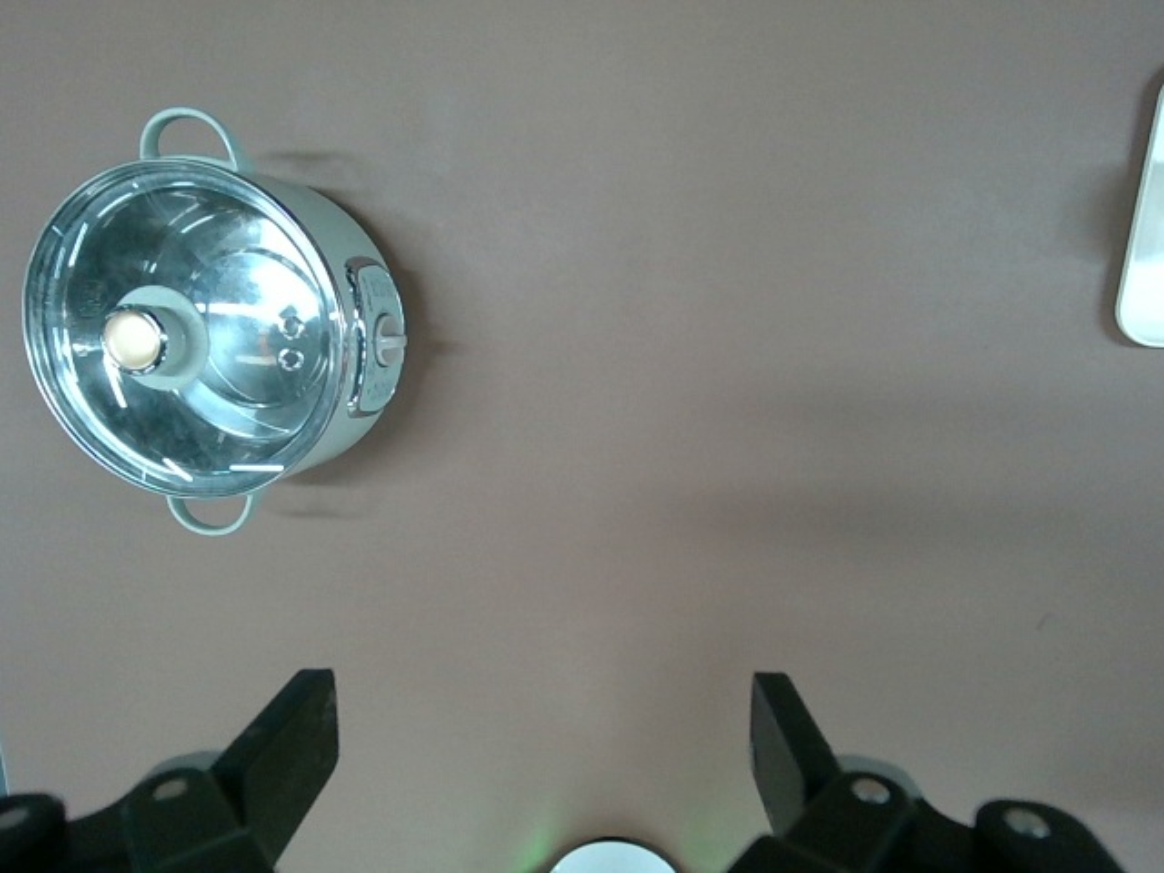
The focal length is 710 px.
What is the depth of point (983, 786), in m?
0.669
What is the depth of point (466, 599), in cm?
67.0
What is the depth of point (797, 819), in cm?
11.1
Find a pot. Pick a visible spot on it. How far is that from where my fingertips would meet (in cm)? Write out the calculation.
Where the fingertips would meet: at (543, 710), depth ≈ 16.4 cm
Pot: at (277, 344), depth ≈ 58.2 cm
Forward = object depth − fingertip depth = 58.2 − 16.4 = 41.8 cm
Right of the fingertips ≈ -24.7 cm
Down from the fingertips ≈ -14.5 cm
Total distance = √(forward² + right² + down²) = √(41.8² + (-24.7)² + (-14.5)²) = 50.7 cm
